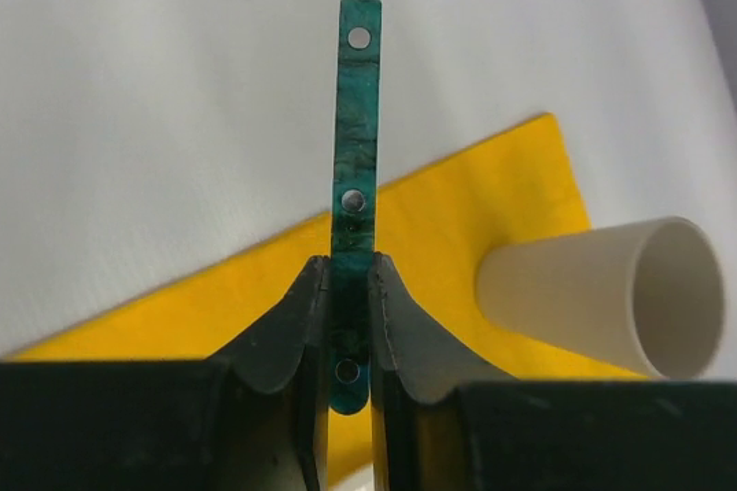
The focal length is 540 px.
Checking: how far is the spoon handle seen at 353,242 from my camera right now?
approximately 14.4 centimeters
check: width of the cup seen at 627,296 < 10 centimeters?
yes
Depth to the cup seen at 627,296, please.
approximately 25.9 centimeters
